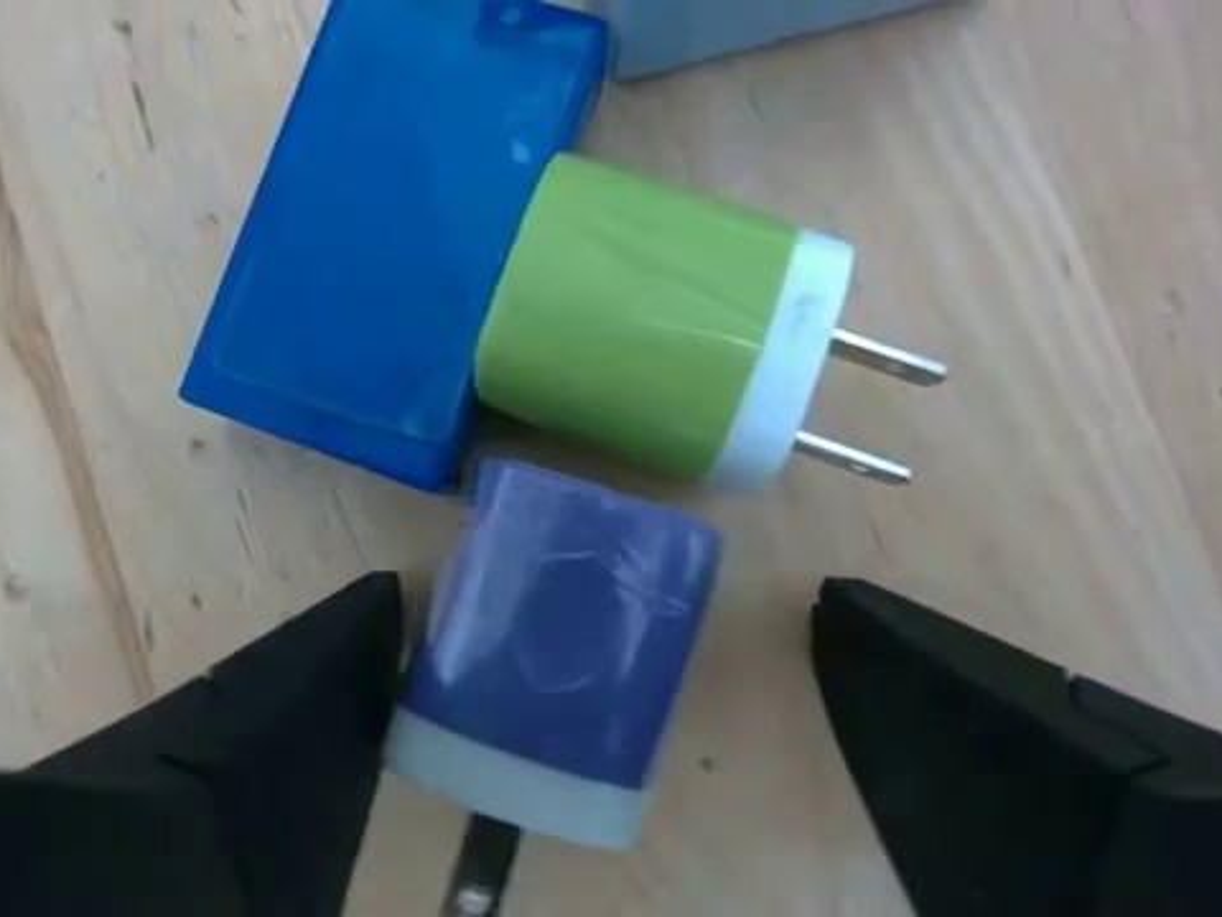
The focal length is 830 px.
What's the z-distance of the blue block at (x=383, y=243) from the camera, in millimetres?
95
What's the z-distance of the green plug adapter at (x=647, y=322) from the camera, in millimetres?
87
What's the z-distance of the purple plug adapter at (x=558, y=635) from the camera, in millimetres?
80
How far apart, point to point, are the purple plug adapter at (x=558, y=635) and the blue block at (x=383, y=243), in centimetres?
4.9
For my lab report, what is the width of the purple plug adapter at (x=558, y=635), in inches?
1.0
